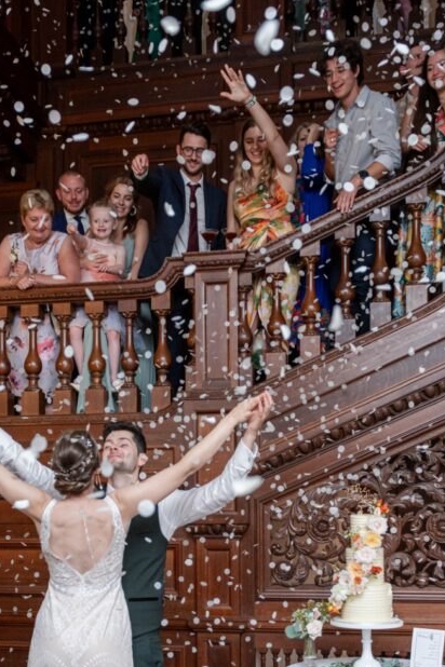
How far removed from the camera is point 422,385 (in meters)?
4.91

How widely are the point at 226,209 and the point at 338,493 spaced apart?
1.85 metres

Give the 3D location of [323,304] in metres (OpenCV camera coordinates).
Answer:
(0.50, -0.14, 5.26)

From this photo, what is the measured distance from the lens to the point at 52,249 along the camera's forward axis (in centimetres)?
559

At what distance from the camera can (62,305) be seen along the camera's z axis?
5.29m

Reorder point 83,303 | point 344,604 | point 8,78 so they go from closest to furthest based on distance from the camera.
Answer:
1. point 344,604
2. point 83,303
3. point 8,78

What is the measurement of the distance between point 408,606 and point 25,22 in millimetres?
5030

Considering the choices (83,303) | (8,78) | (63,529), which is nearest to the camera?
(63,529)

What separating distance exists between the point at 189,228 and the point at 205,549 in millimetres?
1797

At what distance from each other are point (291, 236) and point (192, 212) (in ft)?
2.95

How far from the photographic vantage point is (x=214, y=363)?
16.6ft

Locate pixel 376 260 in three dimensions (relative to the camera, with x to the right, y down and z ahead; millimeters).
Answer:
(722, -340, 5026)

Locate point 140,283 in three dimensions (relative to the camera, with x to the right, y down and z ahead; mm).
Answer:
(-402, -247, 5201)

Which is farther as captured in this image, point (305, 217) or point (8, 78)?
point (8, 78)

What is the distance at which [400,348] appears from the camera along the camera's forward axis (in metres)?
4.96

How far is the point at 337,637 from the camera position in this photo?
489 cm

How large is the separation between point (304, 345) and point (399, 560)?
110 cm

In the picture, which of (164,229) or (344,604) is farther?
(164,229)

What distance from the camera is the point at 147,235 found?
599cm

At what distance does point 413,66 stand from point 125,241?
1.80 metres

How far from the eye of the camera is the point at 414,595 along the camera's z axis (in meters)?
4.85

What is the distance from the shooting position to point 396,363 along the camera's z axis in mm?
4970

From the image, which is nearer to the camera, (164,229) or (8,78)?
(164,229)
